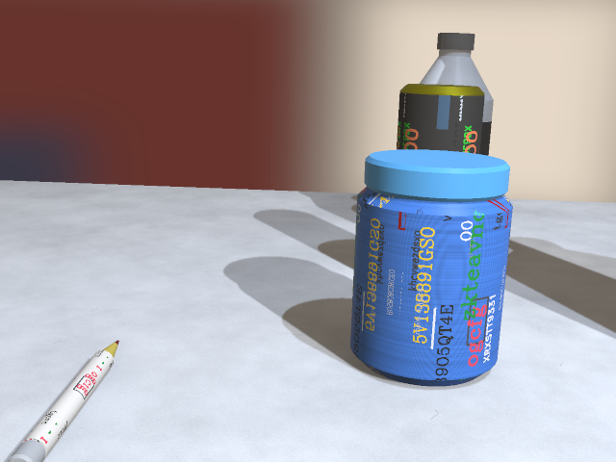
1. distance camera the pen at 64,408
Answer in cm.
27.6
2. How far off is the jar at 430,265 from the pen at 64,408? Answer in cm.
16.3
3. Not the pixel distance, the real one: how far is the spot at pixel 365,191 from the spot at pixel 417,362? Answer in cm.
8.4
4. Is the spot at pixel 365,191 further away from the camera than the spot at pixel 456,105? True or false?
false
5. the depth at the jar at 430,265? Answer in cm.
30.5
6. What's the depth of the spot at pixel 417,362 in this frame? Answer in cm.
31.7
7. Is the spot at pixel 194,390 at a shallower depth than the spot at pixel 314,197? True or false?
true
